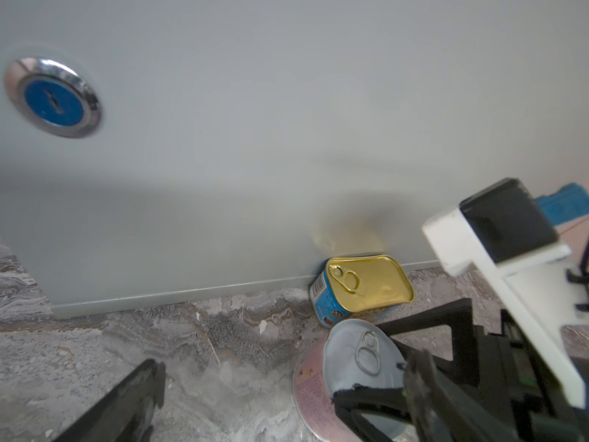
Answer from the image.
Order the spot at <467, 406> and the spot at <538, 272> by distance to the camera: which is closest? The spot at <467, 406>.
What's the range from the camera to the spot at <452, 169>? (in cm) 21 cm.
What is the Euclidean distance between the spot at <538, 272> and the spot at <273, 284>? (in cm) 20 cm.
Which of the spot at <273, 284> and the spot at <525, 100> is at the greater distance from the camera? The spot at <273, 284>.
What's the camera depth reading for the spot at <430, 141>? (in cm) 17 cm.
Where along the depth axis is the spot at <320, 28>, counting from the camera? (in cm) 10 cm.
